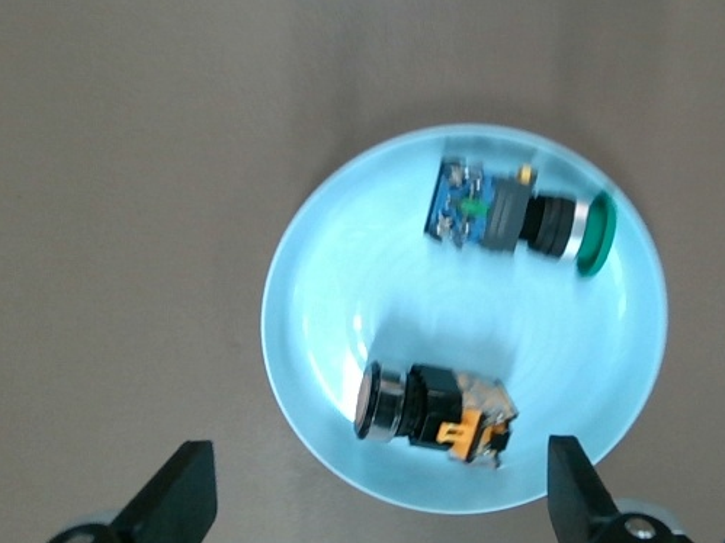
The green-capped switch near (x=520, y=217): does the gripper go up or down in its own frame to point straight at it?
up
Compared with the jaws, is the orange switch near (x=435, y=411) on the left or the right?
right
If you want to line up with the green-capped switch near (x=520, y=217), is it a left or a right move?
right
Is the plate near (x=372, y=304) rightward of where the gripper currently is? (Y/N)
N
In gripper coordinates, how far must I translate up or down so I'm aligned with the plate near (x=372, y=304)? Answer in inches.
up: 0.8
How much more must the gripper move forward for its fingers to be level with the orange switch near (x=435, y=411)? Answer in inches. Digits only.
3.0
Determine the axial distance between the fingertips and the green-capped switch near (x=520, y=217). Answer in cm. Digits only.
7.7
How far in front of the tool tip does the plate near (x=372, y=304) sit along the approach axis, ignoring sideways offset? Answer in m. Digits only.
0.108
